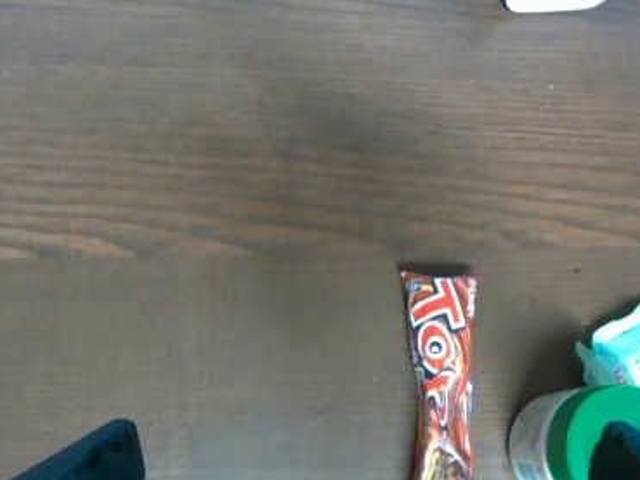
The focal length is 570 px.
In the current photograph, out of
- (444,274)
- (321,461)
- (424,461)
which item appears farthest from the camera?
(444,274)

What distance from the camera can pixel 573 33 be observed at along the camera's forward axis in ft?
1.411

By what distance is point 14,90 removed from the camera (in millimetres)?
401

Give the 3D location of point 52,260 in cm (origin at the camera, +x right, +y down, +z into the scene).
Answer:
(-16.5, 1.3, 36.1)

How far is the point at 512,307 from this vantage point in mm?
356

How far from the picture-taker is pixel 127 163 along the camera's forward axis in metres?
0.385

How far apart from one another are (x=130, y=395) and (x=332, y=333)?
0.404ft

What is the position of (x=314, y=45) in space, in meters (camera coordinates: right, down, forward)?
(-0.003, -0.143, 0.419)

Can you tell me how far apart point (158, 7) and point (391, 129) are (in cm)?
19.5

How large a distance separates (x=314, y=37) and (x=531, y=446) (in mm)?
314

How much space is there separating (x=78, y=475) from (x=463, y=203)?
0.334m

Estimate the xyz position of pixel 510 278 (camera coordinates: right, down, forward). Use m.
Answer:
(0.126, 0.025, 0.363)

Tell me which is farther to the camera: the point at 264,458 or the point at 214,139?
the point at 214,139

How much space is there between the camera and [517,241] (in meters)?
0.371

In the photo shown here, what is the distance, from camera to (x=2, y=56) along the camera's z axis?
1.346 ft

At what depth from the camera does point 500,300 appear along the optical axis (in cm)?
35.7

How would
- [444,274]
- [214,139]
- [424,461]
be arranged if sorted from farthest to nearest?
1. [214,139]
2. [444,274]
3. [424,461]

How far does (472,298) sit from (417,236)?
0.059m

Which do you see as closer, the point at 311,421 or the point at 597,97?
the point at 311,421

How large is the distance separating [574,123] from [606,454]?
368mm

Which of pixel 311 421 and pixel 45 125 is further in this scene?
pixel 45 125

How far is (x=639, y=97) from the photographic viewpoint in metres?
0.412

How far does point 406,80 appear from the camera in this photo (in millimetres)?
411
